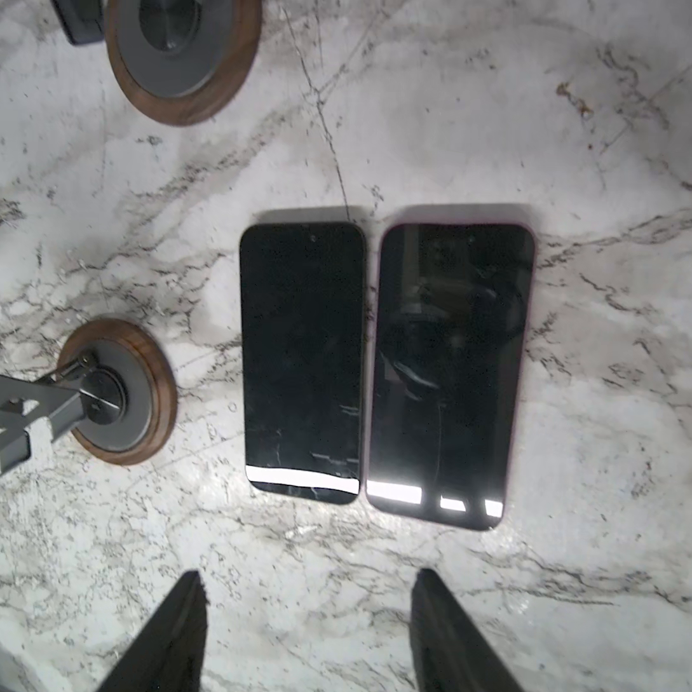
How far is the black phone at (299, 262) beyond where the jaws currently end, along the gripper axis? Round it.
Estimated 7 inches.
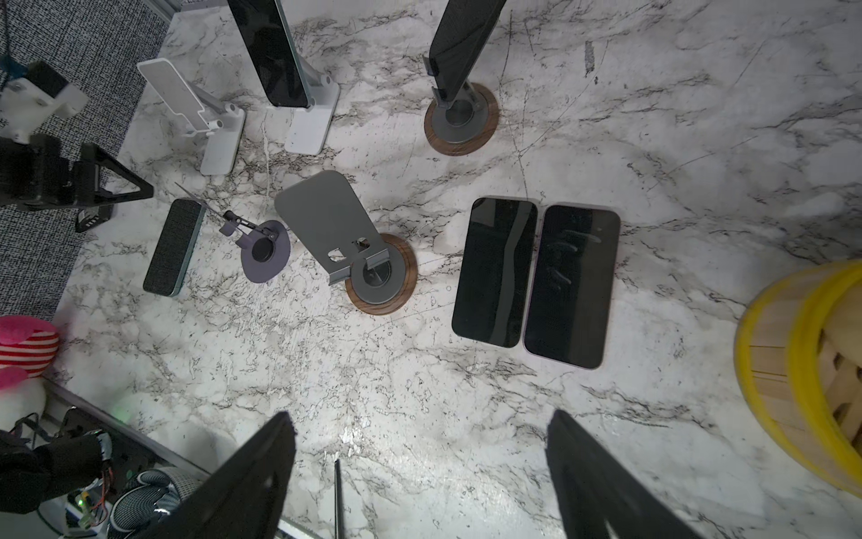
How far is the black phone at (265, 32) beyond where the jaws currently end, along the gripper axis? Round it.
Estimated 14 inches.
